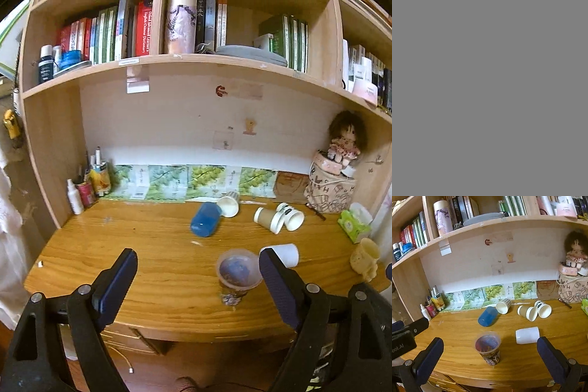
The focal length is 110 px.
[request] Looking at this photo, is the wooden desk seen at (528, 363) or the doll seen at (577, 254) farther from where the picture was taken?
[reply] Looking at the wooden desk seen at (528, 363) and the doll seen at (577, 254), the one further back is the doll.
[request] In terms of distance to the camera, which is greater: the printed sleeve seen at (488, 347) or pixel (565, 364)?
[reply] Of the pair the printed sleeve seen at (488, 347) and pixel (565, 364), the one farther out is the printed sleeve seen at (488, 347).
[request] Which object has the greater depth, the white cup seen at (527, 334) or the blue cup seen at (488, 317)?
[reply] Comparing how far the white cup seen at (527, 334) and the blue cup seen at (488, 317) are from the camera, the farther is the blue cup.
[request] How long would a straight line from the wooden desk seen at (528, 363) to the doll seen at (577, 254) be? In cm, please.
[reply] The segment joining the wooden desk seen at (528, 363) and the doll seen at (577, 254) has a length of 60.7 centimeters.
